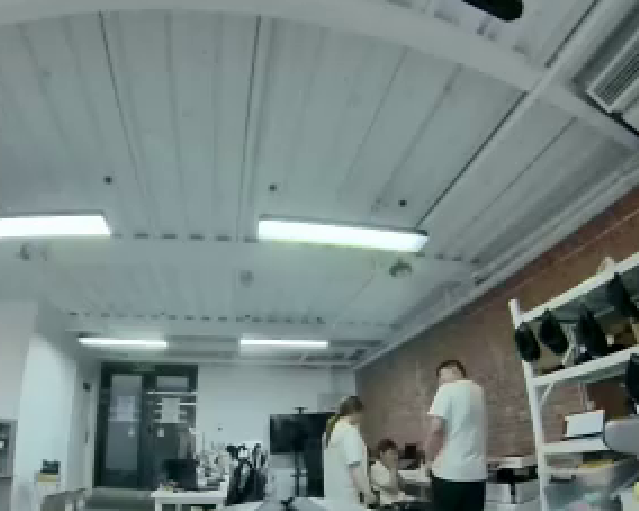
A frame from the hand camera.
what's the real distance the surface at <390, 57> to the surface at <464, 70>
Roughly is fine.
0.4 m
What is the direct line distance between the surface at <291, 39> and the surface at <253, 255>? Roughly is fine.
1.9 m
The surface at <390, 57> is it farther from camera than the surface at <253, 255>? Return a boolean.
false
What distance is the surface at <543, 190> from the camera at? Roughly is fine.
2.7 m
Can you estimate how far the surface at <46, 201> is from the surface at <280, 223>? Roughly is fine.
1.9 m
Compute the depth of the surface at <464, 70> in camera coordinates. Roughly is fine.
1.8 m
